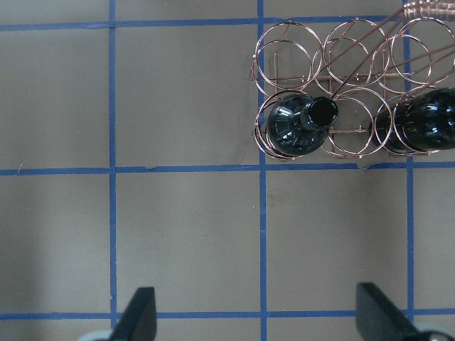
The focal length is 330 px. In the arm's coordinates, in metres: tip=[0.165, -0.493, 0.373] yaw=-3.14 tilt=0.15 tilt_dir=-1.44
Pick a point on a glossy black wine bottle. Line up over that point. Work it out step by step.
Glossy black wine bottle: at (301, 118)
Going straight down, the gripper lands at: (242, 218)
Error right in the image ≈ 0.053 m
Error up in the image ≈ 0.113 m
Image right, in the arm's axes = (cos(yaw), sin(yaw)) = (cos(-3.14), sin(-3.14)) = (-1.000, -0.002)
Image up, in the arm's axes = (-sin(yaw), cos(yaw)) = (0.002, -1.000)
Move = error right × image right + error up × image up = 0.053 × (-1.000, -0.002) + 0.113 × (0.002, -1.000) = (-0.053, -0.113) m
Goal = tip + move = (0.165, -0.493) + (-0.053, -0.113) = (0.112, -0.606) m
Length of the move = √((-0.053)² + (-0.113)²) = 0.125 m
Lined up before moving (within 0.02 m)? 0.125 ≥ 0.02, so no
